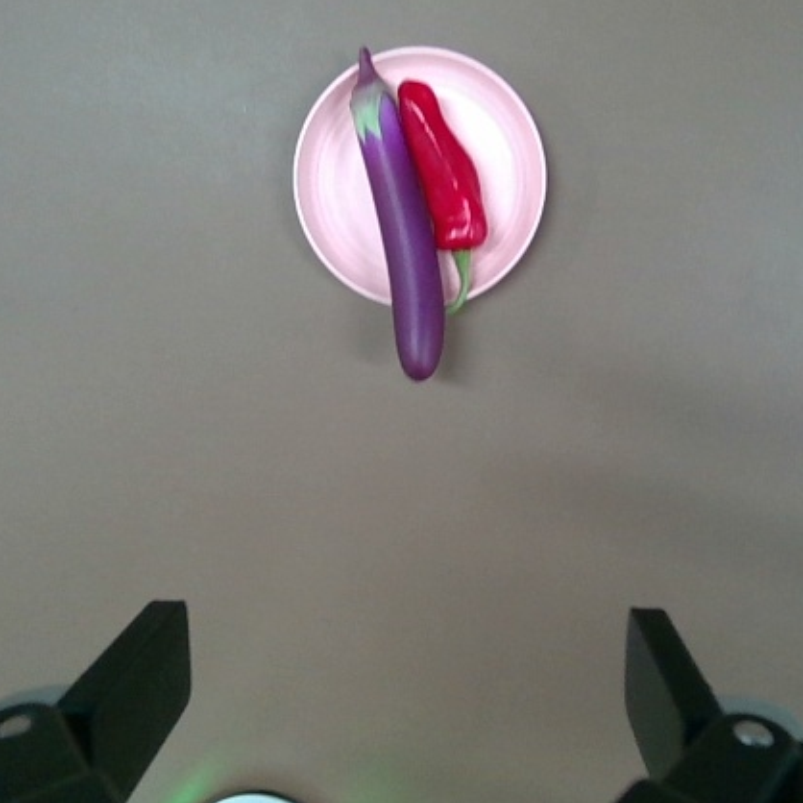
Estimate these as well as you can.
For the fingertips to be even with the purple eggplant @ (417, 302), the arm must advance 0.40 m.
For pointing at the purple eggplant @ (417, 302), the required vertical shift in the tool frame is up.
